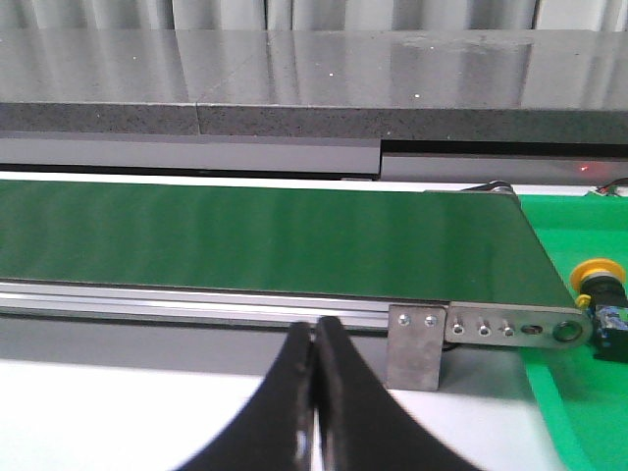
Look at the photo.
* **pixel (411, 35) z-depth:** 103.1 cm
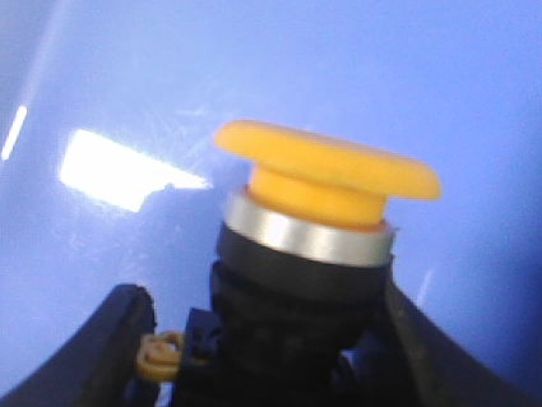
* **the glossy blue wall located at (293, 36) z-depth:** 19.3 cm
